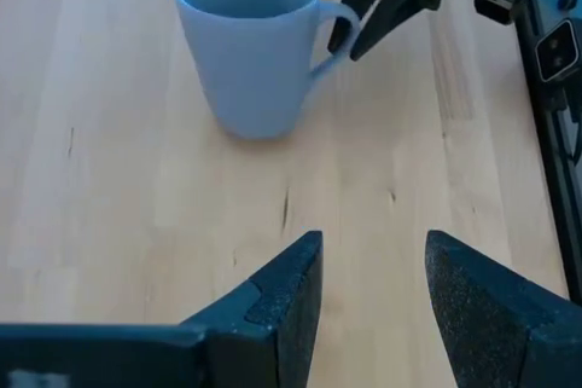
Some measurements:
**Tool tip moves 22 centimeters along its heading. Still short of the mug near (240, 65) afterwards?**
No

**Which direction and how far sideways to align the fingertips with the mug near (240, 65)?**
Left 7.1 centimeters

